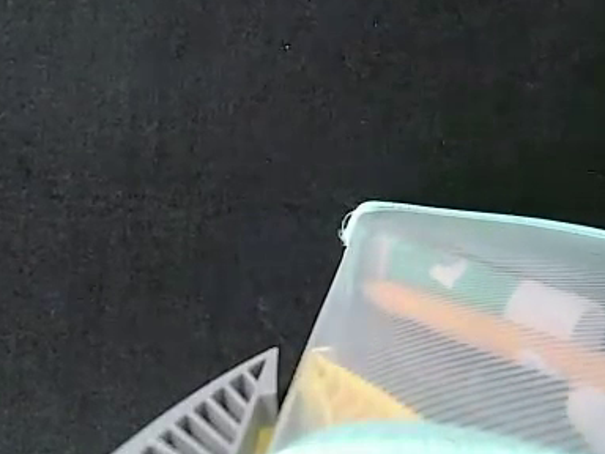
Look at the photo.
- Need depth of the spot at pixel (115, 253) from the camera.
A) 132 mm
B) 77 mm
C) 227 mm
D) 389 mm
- C)
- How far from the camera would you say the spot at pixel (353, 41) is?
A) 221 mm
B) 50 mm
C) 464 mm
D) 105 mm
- A)
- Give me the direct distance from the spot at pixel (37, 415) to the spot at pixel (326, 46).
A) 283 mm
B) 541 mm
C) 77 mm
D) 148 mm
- D)
